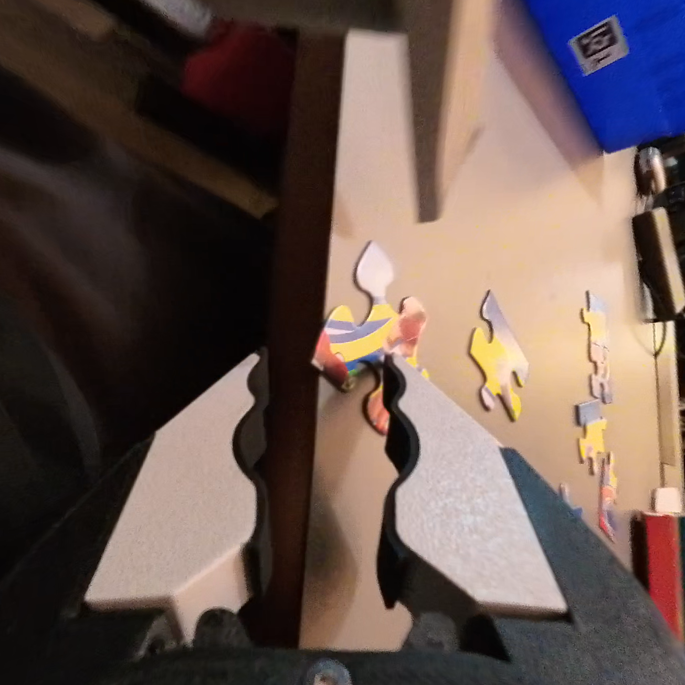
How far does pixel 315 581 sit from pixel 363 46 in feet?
0.650

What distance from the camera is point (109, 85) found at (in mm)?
825

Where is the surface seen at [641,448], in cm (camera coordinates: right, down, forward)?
(32.6, 12.0, 46.3)

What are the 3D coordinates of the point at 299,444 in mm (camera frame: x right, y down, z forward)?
(-14, 34, 131)

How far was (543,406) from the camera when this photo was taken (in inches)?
10.79

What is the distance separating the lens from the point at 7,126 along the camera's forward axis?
0.176 m

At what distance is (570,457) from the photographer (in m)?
0.299

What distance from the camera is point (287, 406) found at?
5.42 inches

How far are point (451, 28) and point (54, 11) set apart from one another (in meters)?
0.999

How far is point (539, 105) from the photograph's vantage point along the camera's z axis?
341 mm

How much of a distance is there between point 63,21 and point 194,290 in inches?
35.16

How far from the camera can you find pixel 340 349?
0.146 m

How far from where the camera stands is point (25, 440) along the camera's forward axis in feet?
0.373

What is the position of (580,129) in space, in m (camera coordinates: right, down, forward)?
(0.216, -0.188, 0.421)

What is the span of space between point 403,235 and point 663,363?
2.038 ft

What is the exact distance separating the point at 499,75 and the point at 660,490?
1.598ft

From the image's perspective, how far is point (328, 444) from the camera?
135mm
